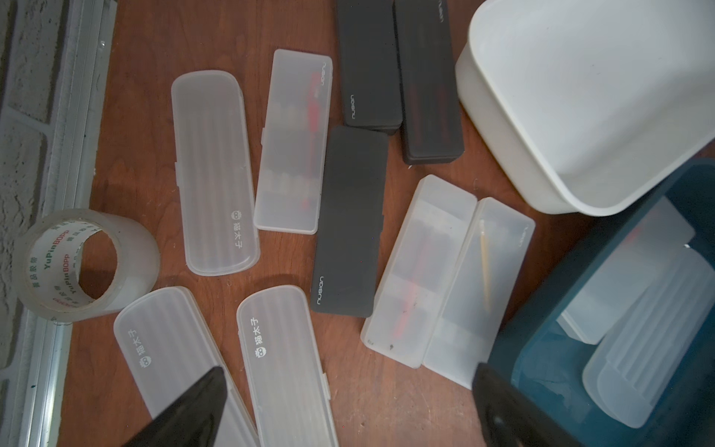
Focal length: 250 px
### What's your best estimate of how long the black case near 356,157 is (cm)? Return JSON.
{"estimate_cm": 19.5}

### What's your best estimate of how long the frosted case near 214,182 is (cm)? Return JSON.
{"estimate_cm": 21.9}

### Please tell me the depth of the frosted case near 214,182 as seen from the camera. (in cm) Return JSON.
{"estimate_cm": 27.7}

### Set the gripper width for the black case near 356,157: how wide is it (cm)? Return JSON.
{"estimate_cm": 7.1}

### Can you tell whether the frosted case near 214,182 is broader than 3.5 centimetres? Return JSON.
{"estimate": true}

